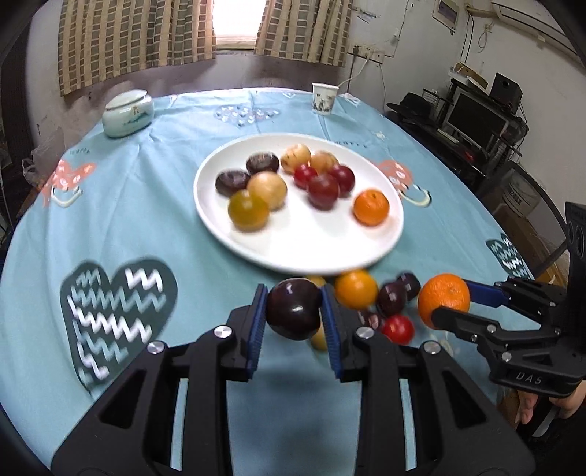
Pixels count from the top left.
[INFO] true distance the white oval plate at (300, 249) to the lidded ceramic jar at (127, 113) (centimeters): 46
[INFO] distance camera to the lidded ceramic jar at (127, 113) (centimeters): 33
[INFO] the dark purple plum at (292, 308) z distance from camera (centimeters): 10
[INFO] closer to camera (the paper cup at (323, 98) vs point (336, 193)): point (336, 193)
[INFO] which farther the teal patterned tablecloth at (139, 204) or point (129, 166): point (129, 166)
[INFO] range to the white oval plate at (300, 249) (centimeters): 23
